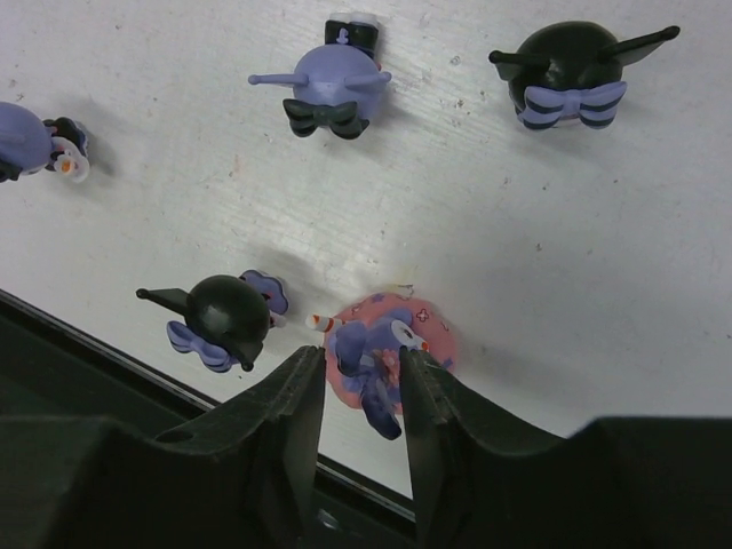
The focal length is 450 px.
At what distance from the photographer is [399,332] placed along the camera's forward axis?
173mm

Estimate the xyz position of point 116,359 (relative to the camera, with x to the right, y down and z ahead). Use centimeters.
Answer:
(-14.7, 5.1, 26.5)

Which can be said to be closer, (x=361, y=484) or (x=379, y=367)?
(x=379, y=367)

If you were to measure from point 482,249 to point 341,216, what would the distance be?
67 millimetres

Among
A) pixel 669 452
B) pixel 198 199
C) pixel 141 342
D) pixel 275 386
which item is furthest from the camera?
pixel 141 342

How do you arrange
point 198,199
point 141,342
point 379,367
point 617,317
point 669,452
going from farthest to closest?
point 141,342
point 198,199
point 617,317
point 379,367
point 669,452

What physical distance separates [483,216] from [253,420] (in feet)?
0.50

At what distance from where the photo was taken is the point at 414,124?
0.20m

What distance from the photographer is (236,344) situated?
0.598ft

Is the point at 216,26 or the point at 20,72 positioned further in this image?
the point at 20,72

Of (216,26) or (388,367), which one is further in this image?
(216,26)

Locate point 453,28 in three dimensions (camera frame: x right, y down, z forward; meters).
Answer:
(0.038, -0.103, 0.188)

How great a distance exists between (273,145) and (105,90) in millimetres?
95

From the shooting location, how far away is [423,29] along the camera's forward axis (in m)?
0.19

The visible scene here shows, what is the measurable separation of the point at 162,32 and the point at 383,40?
0.356 ft

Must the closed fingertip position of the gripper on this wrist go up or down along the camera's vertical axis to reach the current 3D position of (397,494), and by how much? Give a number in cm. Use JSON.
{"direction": "down", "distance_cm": 10.1}

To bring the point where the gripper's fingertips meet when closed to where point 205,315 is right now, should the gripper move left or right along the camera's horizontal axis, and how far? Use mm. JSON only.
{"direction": "left", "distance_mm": 61}

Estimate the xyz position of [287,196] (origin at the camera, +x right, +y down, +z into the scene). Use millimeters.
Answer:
(-37, -37, 219)

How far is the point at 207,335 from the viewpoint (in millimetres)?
182

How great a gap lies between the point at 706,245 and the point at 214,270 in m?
0.23

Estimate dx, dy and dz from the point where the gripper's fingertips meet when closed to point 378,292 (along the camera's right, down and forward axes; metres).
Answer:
(0.010, -0.009, 0.070)

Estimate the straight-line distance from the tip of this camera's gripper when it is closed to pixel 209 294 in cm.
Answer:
7.1

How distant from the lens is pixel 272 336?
9.34 inches

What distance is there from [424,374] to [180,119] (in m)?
0.19

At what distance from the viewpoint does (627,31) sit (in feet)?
0.57

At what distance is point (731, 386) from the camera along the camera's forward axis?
0.19 m

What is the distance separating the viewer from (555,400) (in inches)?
8.34
